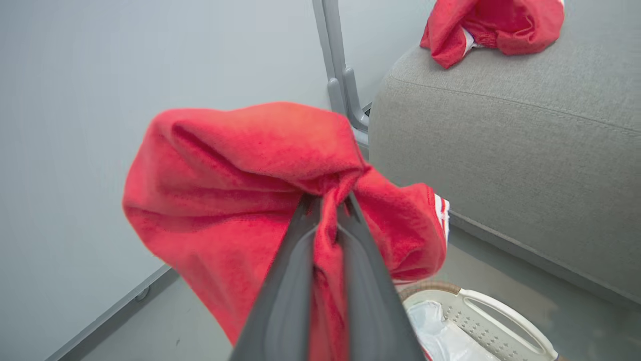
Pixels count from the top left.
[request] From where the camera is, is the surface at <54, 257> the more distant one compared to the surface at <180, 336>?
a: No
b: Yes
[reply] a
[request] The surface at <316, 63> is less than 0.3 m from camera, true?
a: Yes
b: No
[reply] b
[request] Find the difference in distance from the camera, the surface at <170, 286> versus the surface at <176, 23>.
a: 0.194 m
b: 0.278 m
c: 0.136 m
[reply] a
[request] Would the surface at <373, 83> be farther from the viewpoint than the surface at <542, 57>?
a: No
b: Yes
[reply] b
